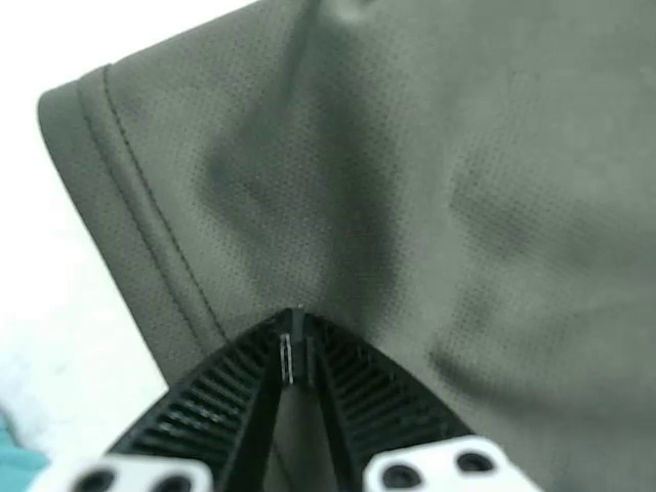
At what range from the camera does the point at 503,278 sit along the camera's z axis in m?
0.13

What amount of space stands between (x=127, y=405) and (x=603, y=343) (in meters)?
0.14

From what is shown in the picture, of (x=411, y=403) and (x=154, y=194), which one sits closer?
(x=411, y=403)

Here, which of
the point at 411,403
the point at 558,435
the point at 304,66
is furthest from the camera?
the point at 558,435

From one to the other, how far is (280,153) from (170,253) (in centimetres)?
4.0

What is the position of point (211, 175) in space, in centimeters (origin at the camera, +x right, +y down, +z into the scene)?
(-3.0, -1.8, 12.2)

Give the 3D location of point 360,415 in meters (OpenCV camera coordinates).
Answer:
(0.006, 0.032, 0.087)

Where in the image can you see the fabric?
(461, 185)

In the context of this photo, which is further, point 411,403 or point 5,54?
point 5,54

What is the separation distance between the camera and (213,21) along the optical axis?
0.12 meters

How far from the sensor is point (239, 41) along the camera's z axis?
11.4 centimetres

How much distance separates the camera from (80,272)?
0.425ft

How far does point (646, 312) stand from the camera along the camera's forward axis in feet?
0.43

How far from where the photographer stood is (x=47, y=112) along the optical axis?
123 millimetres

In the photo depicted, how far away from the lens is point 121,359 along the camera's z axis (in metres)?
0.13

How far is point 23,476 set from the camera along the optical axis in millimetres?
140

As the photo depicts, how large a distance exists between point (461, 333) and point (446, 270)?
19 millimetres
